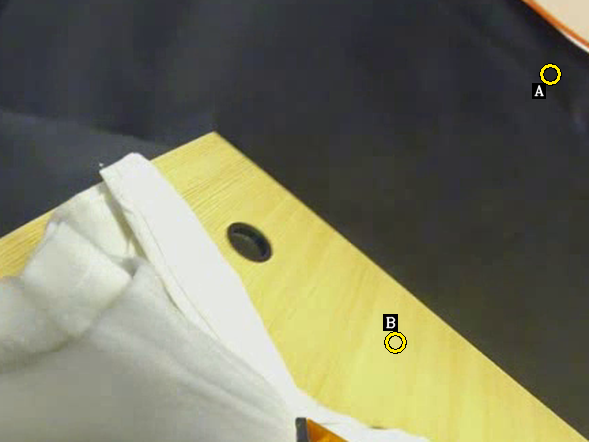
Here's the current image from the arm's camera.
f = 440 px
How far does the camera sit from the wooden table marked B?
493 mm
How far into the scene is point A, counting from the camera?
372 mm
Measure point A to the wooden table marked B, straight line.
387 mm
